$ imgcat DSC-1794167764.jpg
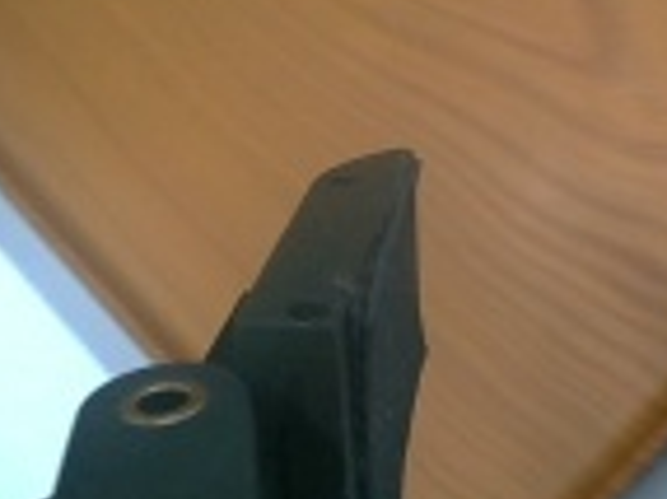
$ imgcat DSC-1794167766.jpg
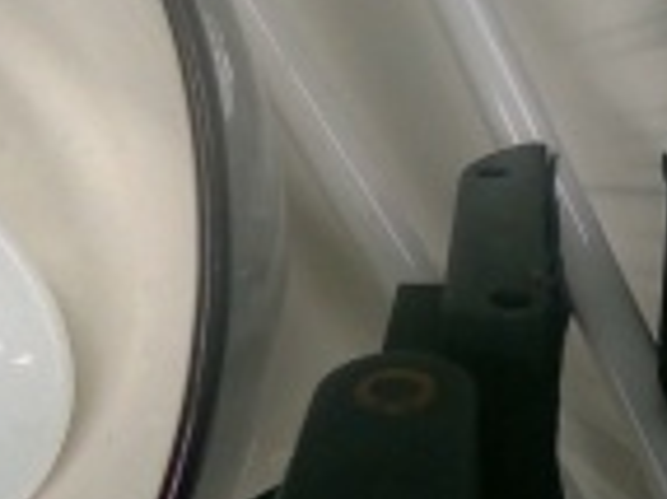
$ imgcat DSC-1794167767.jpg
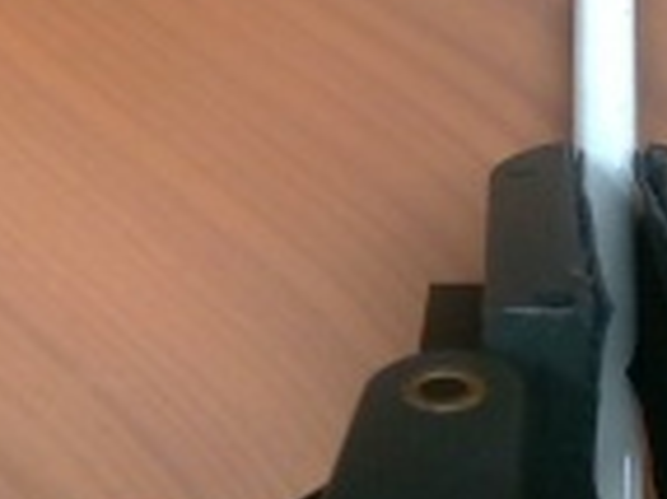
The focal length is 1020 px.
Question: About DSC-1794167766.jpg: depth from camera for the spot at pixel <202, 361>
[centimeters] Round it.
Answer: 7

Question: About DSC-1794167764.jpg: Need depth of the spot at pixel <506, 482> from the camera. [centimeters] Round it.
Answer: 20

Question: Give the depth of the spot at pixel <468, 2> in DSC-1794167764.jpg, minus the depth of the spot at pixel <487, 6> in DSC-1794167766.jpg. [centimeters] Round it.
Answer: 13

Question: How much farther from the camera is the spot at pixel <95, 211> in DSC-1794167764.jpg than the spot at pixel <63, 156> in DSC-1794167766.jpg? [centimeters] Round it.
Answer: 11

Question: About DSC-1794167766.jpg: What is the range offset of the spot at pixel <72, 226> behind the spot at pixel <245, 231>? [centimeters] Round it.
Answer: 5

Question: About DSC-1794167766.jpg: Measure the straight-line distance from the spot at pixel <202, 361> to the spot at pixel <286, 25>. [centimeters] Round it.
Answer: 7

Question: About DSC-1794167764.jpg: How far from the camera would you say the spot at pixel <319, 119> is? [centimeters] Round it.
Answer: 25

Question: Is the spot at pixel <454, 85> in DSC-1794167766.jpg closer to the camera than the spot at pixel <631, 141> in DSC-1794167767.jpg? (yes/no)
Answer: No

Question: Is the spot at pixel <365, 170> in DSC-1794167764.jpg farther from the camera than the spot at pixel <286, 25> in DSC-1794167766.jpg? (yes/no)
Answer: No

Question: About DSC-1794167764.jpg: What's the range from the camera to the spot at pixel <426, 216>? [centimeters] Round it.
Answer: 23

